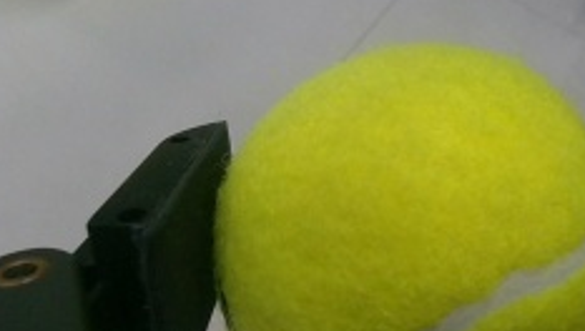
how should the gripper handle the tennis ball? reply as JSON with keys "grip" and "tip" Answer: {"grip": "moderate, even pressure across the middle", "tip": "center it between the fingers so it doesn't roll or pop out"}
How far from the camera would you say the ball @ (423, 257) is? Reply in plain English. Answer: Close to 54 mm.
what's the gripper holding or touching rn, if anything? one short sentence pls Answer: The gripper's dark finger appears to be touching a tennis ball.
Tell me the distance from the viewpoint to the point at (104, 48). Reply in plain English. Answer: It's roughly 198 mm from the lens.
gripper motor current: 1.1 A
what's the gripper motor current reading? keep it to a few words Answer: 1.1 A
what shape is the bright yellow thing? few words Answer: round, like a sphere
